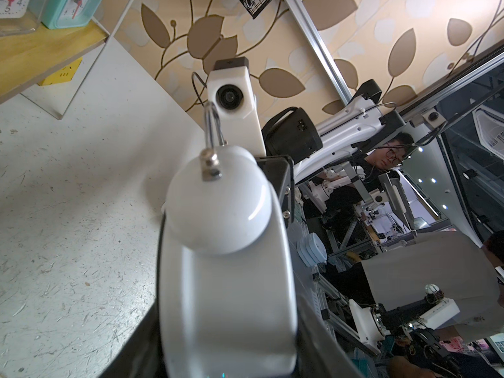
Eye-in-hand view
Can you confirm the teal clock at <73, 3> lies to the right of the end effector? (yes/no) Answer: no
What's the distance to the teal clock at <73, 3> from the camera position? Answer: 21.3 centimeters
Given the wrist camera frame, should the end effector be moved up or down to point directly at the teal clock at <73, 3>? Answer: up
